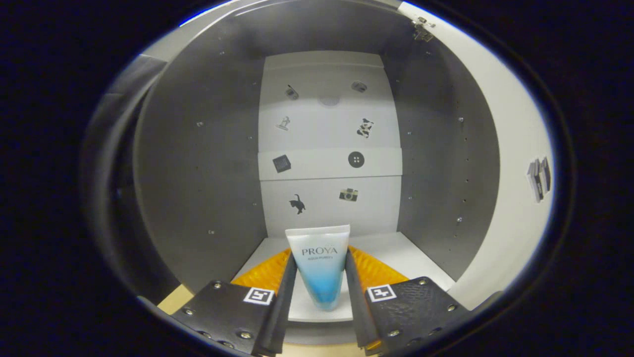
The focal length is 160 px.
Depth estimate for the surface at (349, 101), please.
A. 35.5 cm
B. 71.6 cm
C. 292.4 cm
D. 144.7 cm
A.
Depth estimate for the surface at (398, 199), please.
A. 37.4 cm
B. 8.8 cm
C. 77.1 cm
D. 18.1 cm
A.
Depth estimate for the surface at (341, 66), please.
A. 91.8 cm
B. 34.1 cm
C. 55.9 cm
B.
Depth estimate for the surface at (208, 164), please.
A. 81.8 cm
B. 18.3 cm
C. 38.7 cm
B.
Depth estimate for the surface at (224, 254), please.
A. 9.1 cm
B. 19.3 cm
C. 13.3 cm
D. 6.3 cm
B.
Depth estimate for the surface at (215, 152), please.
A. 19.8 cm
B. 12.2 cm
C. 7.5 cm
A.
how far away is the surface at (398, 199) from the surface at (341, 66)
A. 80.5 cm
B. 45.1 cm
C. 143.7 cm
D. 25.3 cm
B.
